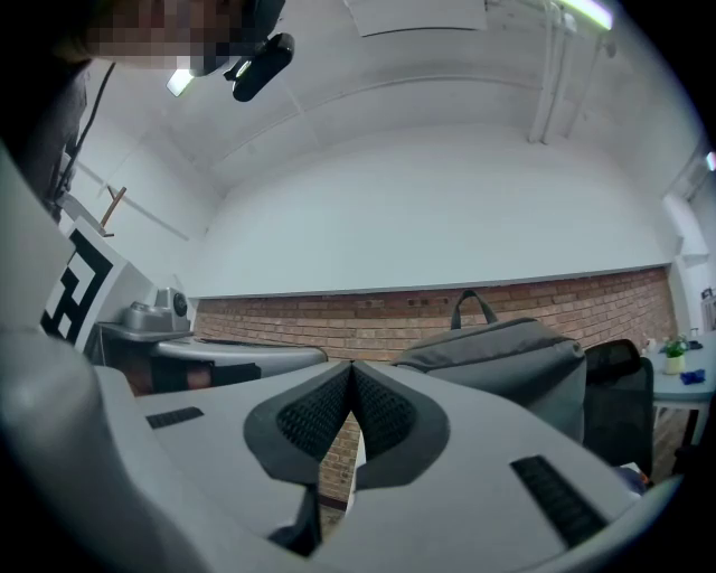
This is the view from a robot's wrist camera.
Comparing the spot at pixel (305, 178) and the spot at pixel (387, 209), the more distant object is the spot at pixel (305, 178).
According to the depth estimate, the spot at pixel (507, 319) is 0.728 m from the camera.
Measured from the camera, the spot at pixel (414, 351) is 0.243 m away.
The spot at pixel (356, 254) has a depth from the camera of 1.001 m.
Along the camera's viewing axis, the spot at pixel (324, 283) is 1.002 m out.
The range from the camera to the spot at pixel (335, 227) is 1.115 m.
